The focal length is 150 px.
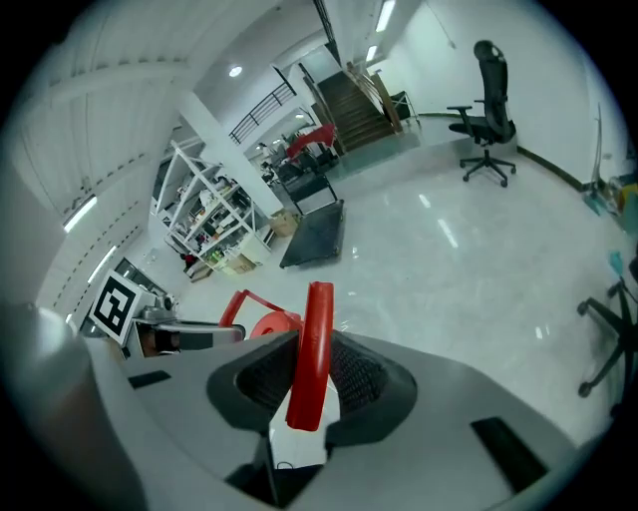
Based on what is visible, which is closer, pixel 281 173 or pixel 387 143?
pixel 387 143

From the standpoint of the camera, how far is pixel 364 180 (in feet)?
5.754

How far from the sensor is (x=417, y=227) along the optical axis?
1047 mm

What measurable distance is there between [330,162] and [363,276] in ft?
8.570

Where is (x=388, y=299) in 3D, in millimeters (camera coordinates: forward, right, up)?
(828, 427, -238)

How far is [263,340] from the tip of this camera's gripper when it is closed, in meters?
0.032

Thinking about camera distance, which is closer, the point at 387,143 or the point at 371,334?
the point at 371,334

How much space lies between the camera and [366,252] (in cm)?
118.5

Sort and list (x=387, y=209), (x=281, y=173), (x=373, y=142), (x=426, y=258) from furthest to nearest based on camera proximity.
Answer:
(x=281, y=173) > (x=373, y=142) > (x=387, y=209) > (x=426, y=258)

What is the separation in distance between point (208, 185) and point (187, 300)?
3602mm

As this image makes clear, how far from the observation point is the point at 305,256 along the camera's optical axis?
1295 millimetres

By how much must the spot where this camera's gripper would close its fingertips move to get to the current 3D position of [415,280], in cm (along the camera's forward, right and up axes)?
(69.6, 59.9, -7.4)

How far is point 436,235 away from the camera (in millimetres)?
905

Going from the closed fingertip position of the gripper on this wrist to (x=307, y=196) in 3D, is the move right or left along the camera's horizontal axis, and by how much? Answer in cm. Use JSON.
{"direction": "left", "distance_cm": 9.4}

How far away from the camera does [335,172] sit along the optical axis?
7.571ft

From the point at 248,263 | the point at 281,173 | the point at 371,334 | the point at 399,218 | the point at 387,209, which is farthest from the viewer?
the point at 281,173

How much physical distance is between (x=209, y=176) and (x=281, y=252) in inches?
68.61

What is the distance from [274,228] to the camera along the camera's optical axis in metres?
2.242

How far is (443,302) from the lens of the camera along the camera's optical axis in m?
0.632

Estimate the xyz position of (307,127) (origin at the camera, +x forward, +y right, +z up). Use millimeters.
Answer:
(2867, -203, 3113)

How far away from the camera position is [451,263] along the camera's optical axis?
2.376 feet

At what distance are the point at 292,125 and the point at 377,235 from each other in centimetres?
841.6

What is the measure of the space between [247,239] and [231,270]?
0.813 m

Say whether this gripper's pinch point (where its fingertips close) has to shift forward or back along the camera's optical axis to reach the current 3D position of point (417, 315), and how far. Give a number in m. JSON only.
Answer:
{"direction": "forward", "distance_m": 0.568}

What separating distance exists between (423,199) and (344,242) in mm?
879

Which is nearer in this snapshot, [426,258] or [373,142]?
[426,258]

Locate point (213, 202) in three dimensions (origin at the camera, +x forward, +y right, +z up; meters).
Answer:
(1.757, -1.399, 0.789)
